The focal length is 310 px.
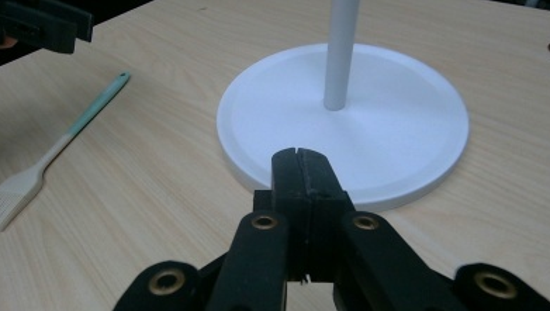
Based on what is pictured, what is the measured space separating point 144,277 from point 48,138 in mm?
307

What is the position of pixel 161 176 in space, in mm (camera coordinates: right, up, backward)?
(-92, -17, -245)

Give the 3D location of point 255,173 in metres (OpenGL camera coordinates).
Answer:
(-0.014, -0.013, -0.223)

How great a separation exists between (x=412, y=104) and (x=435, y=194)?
85 mm

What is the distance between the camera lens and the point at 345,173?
8.56 inches

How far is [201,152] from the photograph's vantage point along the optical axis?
0.259m

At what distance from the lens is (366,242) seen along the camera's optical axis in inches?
2.56

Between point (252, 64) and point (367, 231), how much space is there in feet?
1.006

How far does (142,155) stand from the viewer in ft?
0.865

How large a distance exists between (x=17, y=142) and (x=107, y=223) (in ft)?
0.521

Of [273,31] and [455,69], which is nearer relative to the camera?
[455,69]

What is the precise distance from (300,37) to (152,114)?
0.201 metres

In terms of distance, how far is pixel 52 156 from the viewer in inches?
10.54

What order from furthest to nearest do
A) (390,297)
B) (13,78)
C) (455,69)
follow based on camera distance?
(13,78) > (455,69) > (390,297)

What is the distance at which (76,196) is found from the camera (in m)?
0.239

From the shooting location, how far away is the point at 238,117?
0.882ft

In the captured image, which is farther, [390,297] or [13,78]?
[13,78]

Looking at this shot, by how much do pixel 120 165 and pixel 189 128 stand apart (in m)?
0.066

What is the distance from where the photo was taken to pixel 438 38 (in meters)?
0.348

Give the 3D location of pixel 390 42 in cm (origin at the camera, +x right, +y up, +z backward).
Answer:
(13.2, 12.9, -35.1)

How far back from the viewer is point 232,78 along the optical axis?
13.05 inches

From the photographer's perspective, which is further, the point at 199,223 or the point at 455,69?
the point at 455,69

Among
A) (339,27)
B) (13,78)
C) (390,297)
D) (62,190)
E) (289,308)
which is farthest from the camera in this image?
(13,78)
